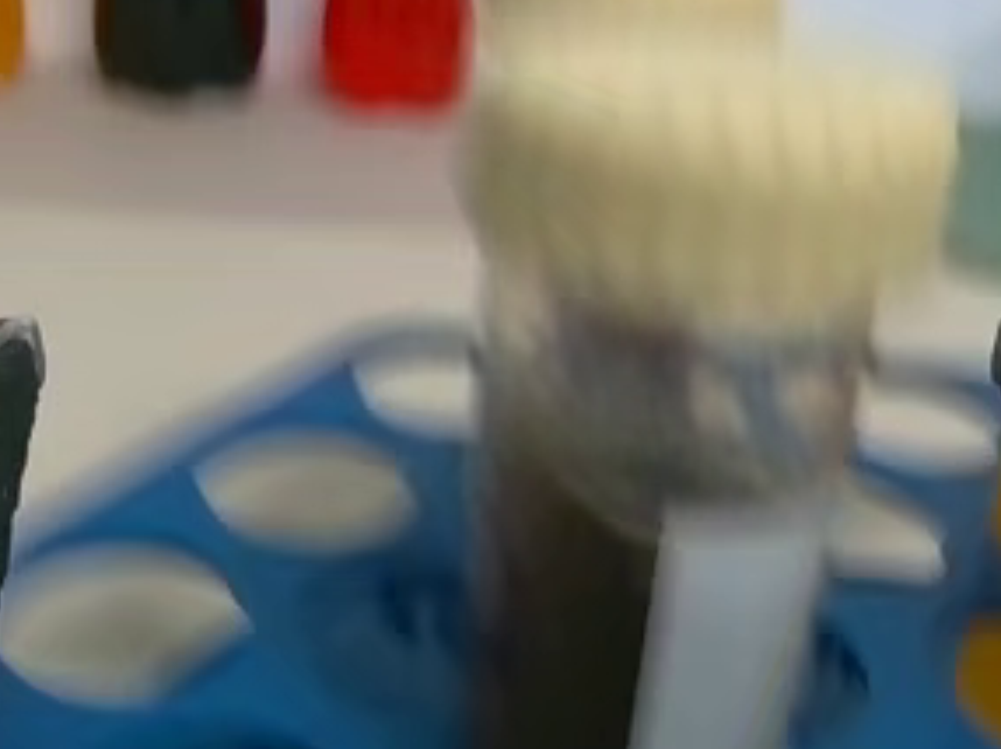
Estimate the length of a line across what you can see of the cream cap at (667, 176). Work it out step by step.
True size: about 3.7 cm
Opposite edges: (465, 149), (943, 215)
Size in the image = sqrt((943 - 465)^2 + (215 - 149)^2) = 483 px
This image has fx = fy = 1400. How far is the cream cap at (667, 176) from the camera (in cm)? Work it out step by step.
Distance from the camera = focal length * true size / size in the image = 1400 * 3.7 / 483 = 10.7 cm
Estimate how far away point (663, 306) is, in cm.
10.1
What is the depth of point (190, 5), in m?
0.540
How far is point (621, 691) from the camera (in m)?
0.112
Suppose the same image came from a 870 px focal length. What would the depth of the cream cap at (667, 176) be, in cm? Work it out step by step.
Distance from the camera = focal length * true size / size in the image = 870 * 3.7 / 483 = 6.7 cm
